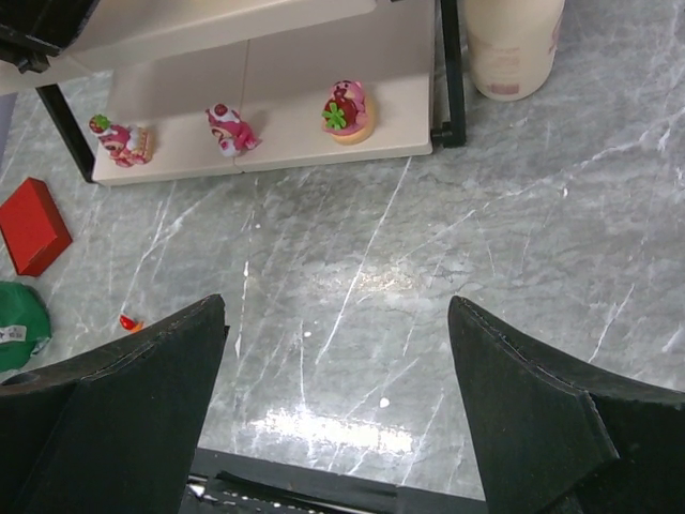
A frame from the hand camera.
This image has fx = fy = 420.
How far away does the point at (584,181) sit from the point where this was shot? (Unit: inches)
It's 15.2 in away.
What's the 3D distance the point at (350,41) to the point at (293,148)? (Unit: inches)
Roughly 5.4 in in a straight line.
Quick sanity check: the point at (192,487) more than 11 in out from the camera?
yes
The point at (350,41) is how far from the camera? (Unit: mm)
Approximately 472 mm.
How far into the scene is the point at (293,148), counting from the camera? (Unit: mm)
471 mm from the camera.
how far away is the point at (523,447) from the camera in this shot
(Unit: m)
Approximately 0.083 m.
